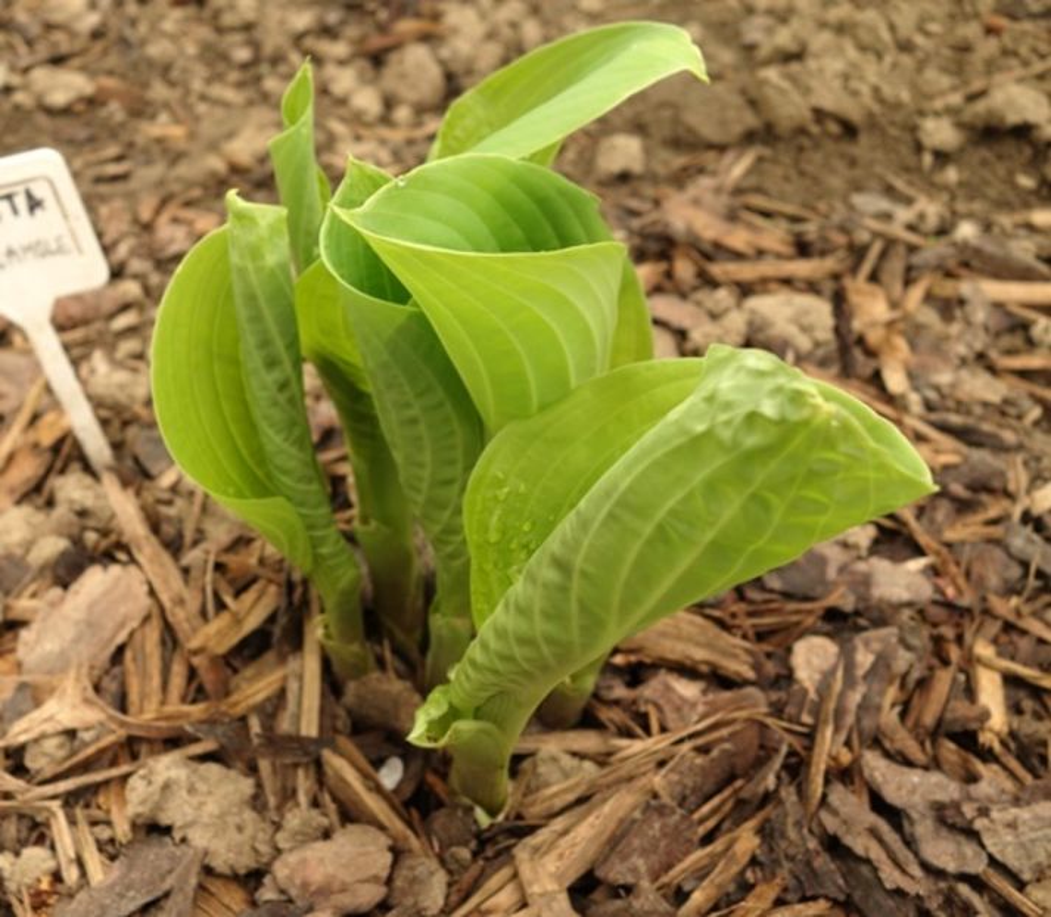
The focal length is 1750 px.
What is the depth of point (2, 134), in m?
0.760
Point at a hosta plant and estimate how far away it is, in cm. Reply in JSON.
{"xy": [496, 406], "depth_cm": 42.9}
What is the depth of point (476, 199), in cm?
41.1
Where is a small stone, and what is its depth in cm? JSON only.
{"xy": [204, 811], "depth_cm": 50.4}
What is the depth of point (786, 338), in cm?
66.1
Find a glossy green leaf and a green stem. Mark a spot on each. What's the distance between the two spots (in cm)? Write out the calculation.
Glossy green leaf: pixel (410, 406), depth ≈ 44.3 cm
Green stem: pixel (381, 515), depth ≈ 51.6 cm
Gap across the image ≈ 3.3 cm
Depth gap = 51.6 − 44.3 = 7.3 cm
Straight-line distance = √(gap across the image² + depth gap²) = √(3.3² + 7.3²) = 8.0 cm
